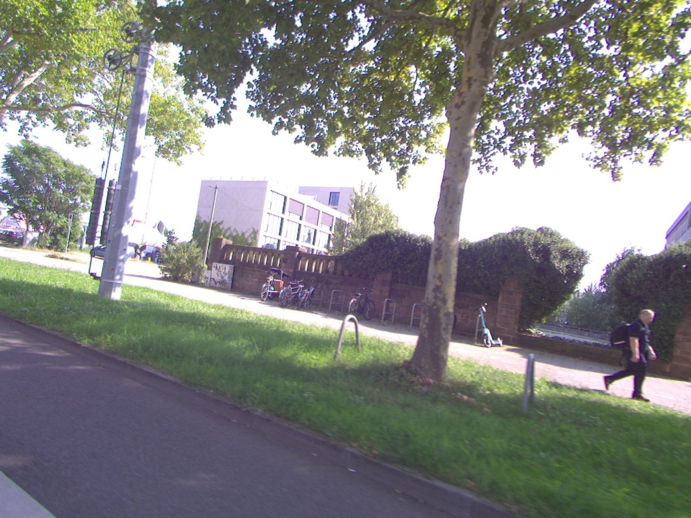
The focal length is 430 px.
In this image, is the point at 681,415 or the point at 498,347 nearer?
the point at 681,415

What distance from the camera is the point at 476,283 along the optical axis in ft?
48.5

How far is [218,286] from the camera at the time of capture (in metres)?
20.5

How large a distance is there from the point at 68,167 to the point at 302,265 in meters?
30.8

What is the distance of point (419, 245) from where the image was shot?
52.0 ft

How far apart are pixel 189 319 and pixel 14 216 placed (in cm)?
4141

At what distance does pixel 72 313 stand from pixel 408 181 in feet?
25.8

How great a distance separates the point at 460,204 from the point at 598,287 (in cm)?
5808

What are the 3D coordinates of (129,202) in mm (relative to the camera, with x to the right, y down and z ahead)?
(-5437, -1369, 10674)

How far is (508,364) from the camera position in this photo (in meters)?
9.45

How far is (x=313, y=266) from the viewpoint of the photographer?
61.4 ft

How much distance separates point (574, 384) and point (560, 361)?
4.32 meters

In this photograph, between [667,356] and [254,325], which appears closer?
[254,325]

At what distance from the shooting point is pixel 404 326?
14654 millimetres

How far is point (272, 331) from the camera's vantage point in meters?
7.75

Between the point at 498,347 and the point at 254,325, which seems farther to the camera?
the point at 498,347

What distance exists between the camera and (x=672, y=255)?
12.0 metres

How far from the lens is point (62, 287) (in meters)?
10.6

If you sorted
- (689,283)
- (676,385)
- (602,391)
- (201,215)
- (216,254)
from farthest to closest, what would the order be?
1. (201,215)
2. (216,254)
3. (689,283)
4. (676,385)
5. (602,391)

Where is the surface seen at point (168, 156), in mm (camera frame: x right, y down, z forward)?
(-9219, -5141, 22211)

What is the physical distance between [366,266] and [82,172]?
33639 millimetres

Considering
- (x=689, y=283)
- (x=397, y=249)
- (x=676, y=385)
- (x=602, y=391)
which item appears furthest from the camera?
(x=397, y=249)

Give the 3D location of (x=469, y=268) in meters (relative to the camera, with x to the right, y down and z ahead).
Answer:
(4.28, 0.32, 14.73)
